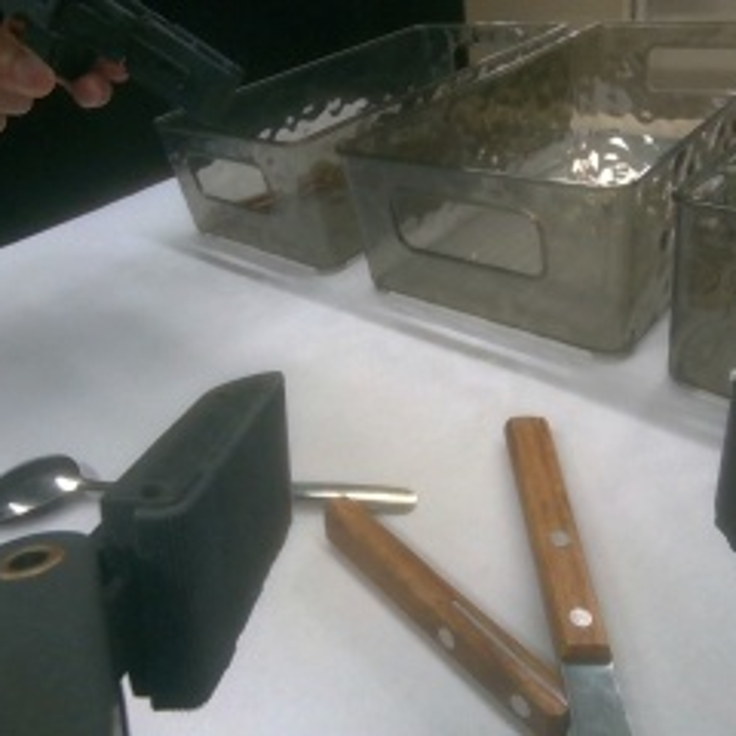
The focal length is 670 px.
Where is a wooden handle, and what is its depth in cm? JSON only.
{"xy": [522, 682], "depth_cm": 16.2}
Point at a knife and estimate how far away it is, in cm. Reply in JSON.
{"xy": [571, 608], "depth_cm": 17.3}
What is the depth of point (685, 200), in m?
0.22
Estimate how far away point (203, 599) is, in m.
0.07
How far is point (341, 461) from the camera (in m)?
0.26
